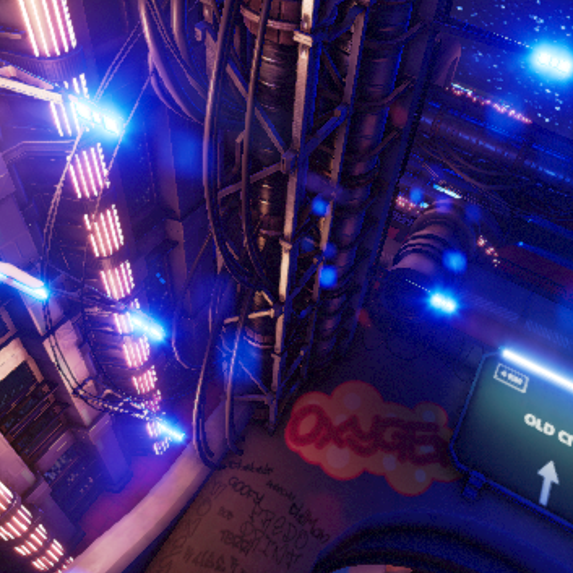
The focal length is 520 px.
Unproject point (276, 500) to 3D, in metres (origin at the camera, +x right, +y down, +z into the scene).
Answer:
(-0.13, 7.37, 19.42)

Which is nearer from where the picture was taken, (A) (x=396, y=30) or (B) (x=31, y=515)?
(A) (x=396, y=30)

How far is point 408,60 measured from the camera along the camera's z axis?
39.1ft

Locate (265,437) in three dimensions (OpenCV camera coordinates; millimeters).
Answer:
(-583, 5572, 20757)

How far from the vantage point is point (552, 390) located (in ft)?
70.4

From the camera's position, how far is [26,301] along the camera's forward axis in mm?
12325

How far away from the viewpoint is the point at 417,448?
20.6 metres

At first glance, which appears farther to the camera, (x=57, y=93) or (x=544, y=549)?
(x=544, y=549)

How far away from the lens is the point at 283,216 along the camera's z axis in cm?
1211

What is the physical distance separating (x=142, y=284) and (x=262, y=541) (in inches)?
387

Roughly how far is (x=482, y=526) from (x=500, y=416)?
161 inches

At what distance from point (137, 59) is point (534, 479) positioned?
19237 millimetres

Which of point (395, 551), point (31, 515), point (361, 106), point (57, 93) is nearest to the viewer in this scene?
point (57, 93)

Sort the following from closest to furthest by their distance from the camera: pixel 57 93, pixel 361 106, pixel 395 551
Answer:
1. pixel 57 93
2. pixel 361 106
3. pixel 395 551

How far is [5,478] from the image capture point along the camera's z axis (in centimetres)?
1503

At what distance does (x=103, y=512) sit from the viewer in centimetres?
2119

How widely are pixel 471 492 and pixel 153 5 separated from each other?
18.9m

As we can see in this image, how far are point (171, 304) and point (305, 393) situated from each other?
6581 millimetres

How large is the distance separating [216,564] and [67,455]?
587cm

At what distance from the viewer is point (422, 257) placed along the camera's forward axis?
21.5 m

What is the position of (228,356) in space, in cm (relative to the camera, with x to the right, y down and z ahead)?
(-172, 217, 1782)

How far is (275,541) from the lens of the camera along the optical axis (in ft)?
61.2

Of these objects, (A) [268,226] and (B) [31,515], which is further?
(B) [31,515]
